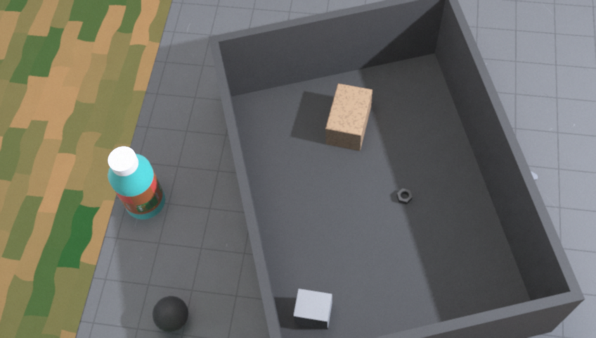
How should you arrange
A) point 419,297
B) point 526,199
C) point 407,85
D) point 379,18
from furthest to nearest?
1. point 407,85
2. point 379,18
3. point 419,297
4. point 526,199

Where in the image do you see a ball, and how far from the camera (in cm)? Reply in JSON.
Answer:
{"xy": [170, 314], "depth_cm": 77.6}

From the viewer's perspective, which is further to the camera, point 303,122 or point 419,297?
point 303,122

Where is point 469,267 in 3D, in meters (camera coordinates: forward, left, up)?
(0.821, -0.197, -0.114)

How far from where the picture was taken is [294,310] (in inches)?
31.79

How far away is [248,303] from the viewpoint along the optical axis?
2.682ft

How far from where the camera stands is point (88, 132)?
1915 millimetres

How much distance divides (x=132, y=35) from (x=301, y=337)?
1.471m

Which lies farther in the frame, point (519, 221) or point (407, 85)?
point (407, 85)

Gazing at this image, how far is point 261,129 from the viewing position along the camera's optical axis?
921 mm

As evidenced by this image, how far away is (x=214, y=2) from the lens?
102.6 centimetres

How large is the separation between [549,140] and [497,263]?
0.183m

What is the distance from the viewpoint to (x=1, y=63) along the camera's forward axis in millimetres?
2036

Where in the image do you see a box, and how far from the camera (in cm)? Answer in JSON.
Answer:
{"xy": [348, 117], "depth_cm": 87.5}

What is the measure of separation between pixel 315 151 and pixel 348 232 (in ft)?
0.384

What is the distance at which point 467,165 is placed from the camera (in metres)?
0.882

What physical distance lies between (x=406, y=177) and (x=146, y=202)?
31.5cm

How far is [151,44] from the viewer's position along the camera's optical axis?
2.043 meters

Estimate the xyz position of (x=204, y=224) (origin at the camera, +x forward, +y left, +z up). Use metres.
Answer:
(0.865, 0.114, -0.068)
